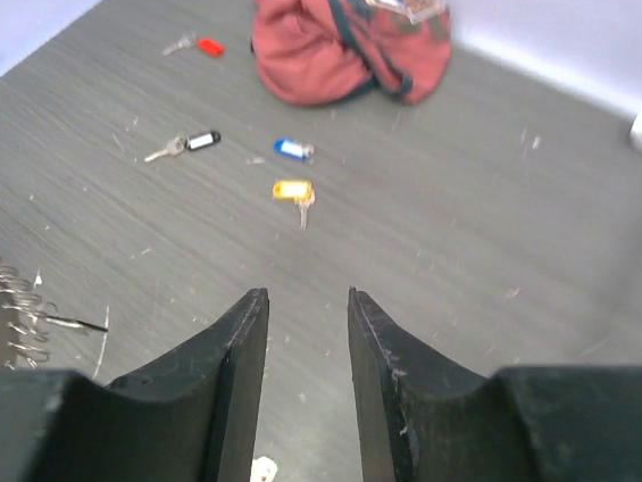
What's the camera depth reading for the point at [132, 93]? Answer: 63.0cm.
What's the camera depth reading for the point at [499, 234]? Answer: 51.0cm.
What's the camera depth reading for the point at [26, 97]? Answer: 63.6cm.
